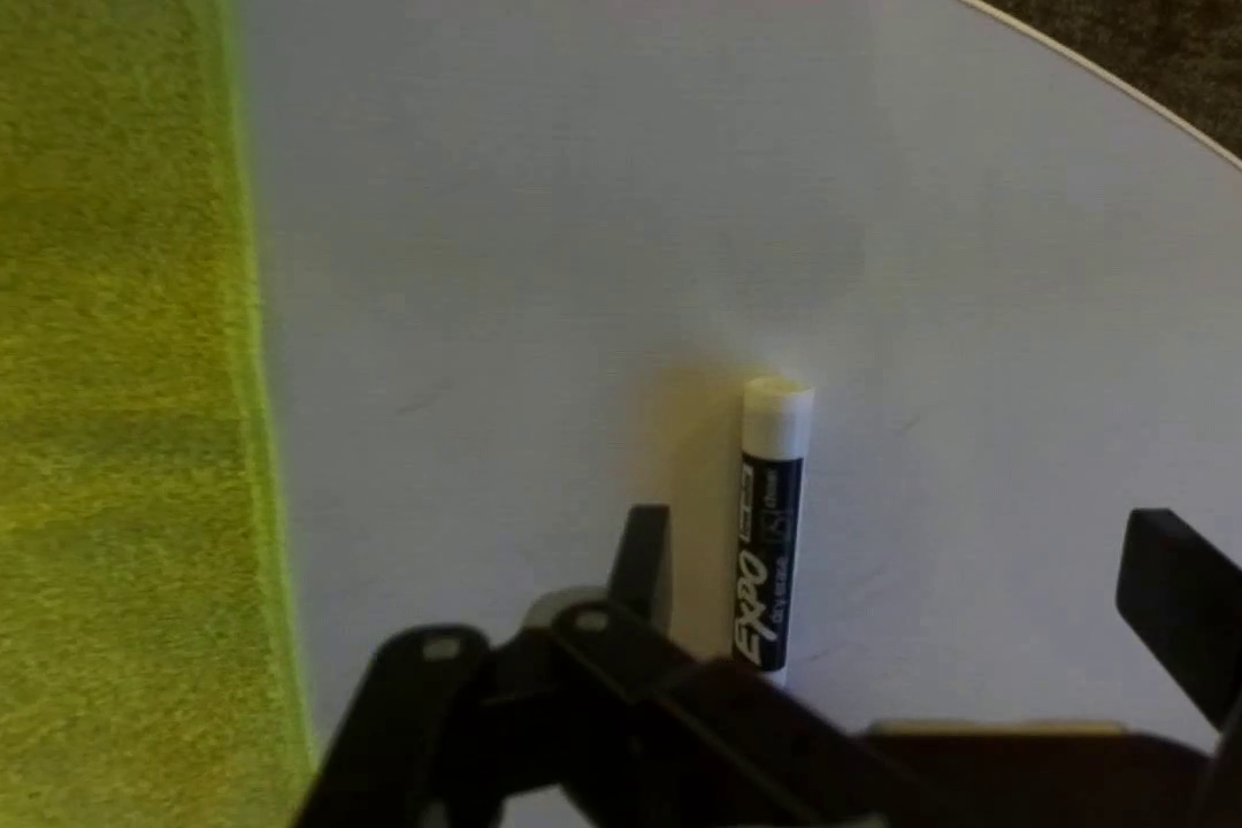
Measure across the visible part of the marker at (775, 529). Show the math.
True size ~ 1.6 cm
Edges: (737, 526), (797, 531)
Apparent size = sqrt((797 - 737)**2 + (531 - 526)**2) = 60 px
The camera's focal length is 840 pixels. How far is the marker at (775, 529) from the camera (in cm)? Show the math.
Distance = focal length * true size / apparent size = 840 * 1.6 / 60 = 22.4 cm
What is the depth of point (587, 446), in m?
0.230
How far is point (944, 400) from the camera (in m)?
0.242
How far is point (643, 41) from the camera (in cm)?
20.4
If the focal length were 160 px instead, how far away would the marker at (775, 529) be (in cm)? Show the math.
Distance = focal length * true size / apparent size = 160 * 1.6 / 60 = 4.3 cm
